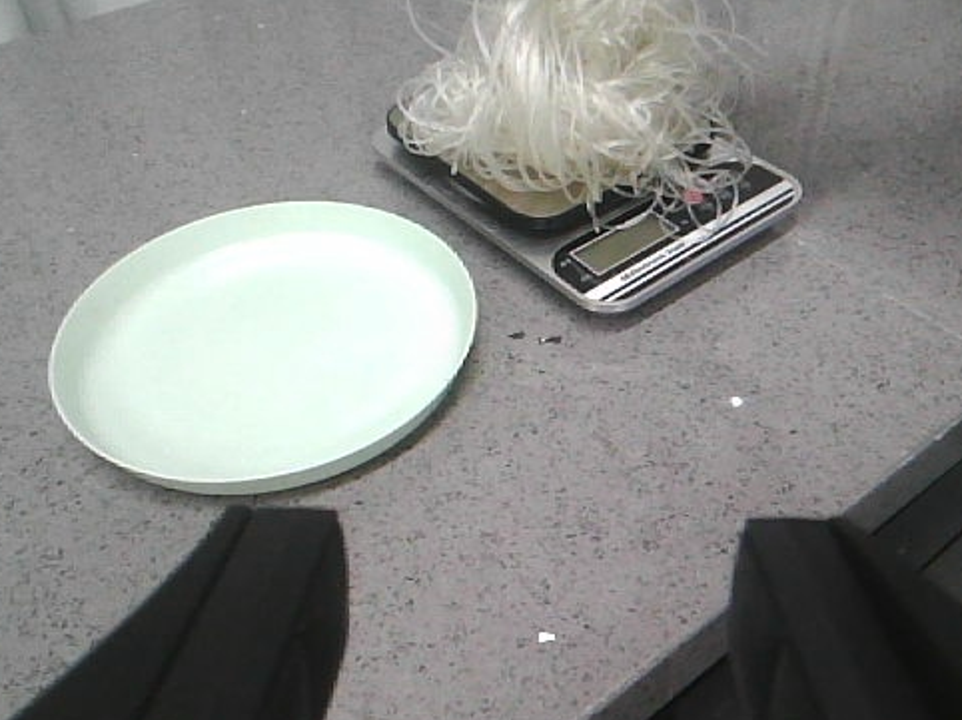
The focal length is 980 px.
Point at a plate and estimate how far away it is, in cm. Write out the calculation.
Position in the image: (272, 344)
Opposite edges: (53, 390), (475, 306)
Size in the image = √((475 − 53)² + (390 − 306)²) = 430 px
Physical size ≈ 17.9 cm
Distance from the camera = focal length × physical size / size in the image = 980 × 17.9 / 430 = 40.8 cm
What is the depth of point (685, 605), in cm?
34.8
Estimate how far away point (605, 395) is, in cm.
42.4
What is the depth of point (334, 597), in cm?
10.6
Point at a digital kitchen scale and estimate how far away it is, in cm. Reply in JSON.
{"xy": [613, 266], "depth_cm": 45.7}
